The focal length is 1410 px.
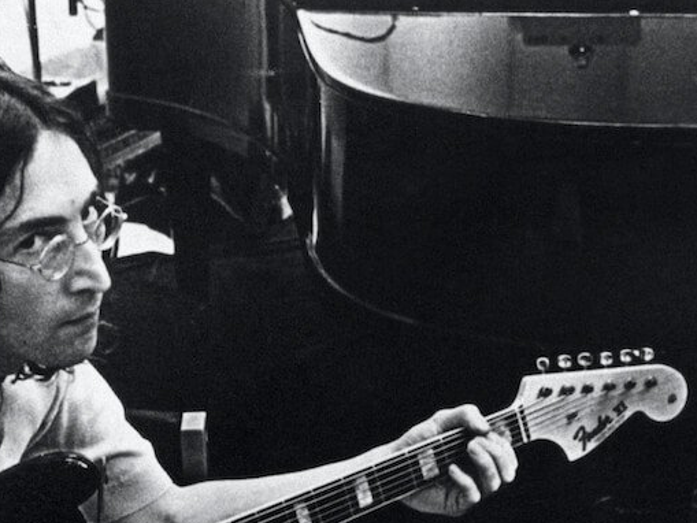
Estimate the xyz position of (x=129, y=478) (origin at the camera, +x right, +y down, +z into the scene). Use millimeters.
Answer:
(-215, 213, 1377)

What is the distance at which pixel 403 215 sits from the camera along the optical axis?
1707mm

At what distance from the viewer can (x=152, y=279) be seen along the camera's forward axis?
1.45m

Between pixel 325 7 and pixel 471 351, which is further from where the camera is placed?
pixel 325 7

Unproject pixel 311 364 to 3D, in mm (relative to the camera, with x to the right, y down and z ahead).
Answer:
(-41, 114, 1547)

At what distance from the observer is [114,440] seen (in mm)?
1406

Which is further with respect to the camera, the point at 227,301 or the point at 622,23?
the point at 622,23

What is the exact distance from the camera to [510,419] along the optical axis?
141cm

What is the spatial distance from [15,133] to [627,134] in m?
0.73

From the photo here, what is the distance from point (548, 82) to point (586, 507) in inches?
29.0

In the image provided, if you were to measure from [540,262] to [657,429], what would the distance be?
0.86 ft

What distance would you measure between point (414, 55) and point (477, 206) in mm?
472

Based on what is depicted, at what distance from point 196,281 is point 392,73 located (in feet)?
2.12

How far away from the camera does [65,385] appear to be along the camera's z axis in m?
1.36

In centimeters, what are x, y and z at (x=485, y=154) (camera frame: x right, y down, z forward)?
(16, -13, 167)

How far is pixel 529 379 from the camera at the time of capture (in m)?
1.42

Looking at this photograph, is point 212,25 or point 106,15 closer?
point 106,15

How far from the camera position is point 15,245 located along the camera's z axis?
49.0 inches

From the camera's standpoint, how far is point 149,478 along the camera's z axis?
138cm

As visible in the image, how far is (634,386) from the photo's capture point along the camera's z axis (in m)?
1.46

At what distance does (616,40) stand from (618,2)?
80mm

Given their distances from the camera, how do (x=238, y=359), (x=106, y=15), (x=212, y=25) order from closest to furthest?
(x=238, y=359) → (x=106, y=15) → (x=212, y=25)

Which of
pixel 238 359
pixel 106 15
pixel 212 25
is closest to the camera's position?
pixel 238 359
